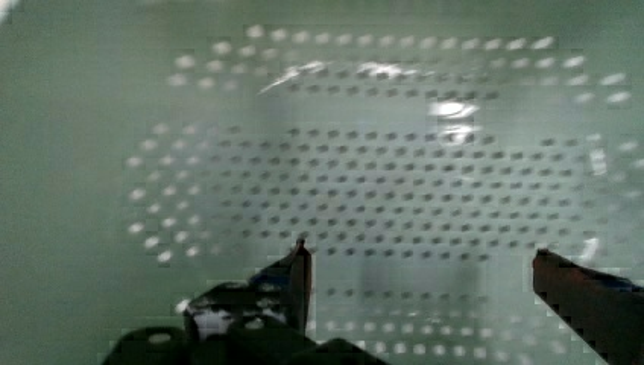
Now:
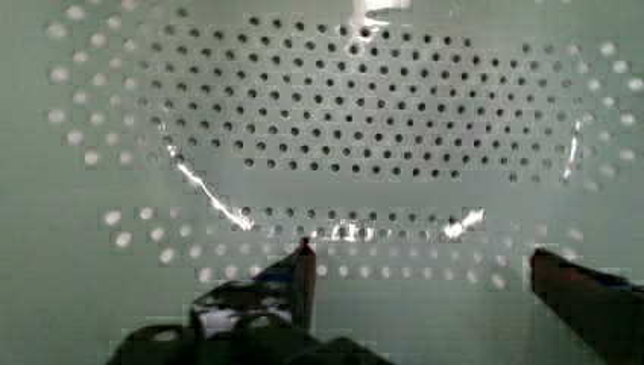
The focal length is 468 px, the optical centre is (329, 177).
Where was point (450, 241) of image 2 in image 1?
out of view
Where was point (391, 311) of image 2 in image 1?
out of view
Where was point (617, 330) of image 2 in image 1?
on the gripper
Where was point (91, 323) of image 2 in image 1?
out of view
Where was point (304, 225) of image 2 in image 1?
out of view
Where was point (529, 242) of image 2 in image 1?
out of view
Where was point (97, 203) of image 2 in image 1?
out of view
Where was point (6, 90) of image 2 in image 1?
out of view
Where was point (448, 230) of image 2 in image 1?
out of view
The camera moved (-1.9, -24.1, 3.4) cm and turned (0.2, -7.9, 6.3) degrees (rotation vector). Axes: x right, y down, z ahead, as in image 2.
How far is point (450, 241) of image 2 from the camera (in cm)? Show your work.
In image 1: out of view, so can't triangulate
Estimated depth ≈ 19.2 cm
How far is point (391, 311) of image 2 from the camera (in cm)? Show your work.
In image 1: out of view, so can't triangulate
Estimated depth ≈ 19.3 cm
